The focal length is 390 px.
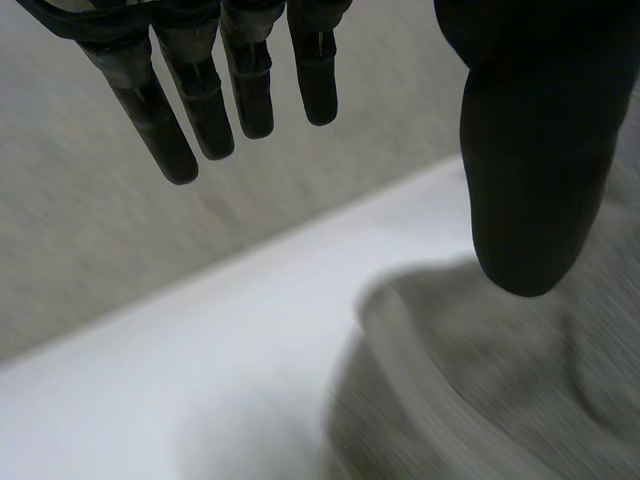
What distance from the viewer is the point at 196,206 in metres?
0.711

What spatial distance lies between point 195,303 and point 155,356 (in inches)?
5.50

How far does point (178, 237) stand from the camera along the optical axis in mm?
702

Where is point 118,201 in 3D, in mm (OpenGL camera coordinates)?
(-337, 70, -650)

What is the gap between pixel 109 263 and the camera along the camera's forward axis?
65.5 cm

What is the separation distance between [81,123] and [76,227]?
16.4 cm

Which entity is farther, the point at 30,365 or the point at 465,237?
the point at 30,365

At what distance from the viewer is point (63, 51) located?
590 mm

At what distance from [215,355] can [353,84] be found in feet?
2.107

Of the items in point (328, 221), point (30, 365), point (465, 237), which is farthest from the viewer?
point (328, 221)

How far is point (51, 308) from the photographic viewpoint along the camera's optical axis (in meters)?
0.623

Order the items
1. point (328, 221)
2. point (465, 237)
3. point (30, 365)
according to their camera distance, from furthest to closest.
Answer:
point (328, 221) → point (30, 365) → point (465, 237)

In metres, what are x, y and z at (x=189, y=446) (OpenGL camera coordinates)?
(-0.100, -0.154, -0.295)

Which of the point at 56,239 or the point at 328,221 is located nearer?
the point at 56,239

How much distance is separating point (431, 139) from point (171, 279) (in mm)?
668

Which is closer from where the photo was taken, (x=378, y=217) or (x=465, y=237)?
(x=465, y=237)

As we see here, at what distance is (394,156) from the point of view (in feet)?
2.961

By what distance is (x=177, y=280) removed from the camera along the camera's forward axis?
2.335ft

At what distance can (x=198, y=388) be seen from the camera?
36.6cm

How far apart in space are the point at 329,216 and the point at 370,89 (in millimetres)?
291

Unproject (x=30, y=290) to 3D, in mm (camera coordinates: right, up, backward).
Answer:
(-454, -74, -608)

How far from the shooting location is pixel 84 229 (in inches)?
24.85

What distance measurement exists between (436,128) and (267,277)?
23.81 inches
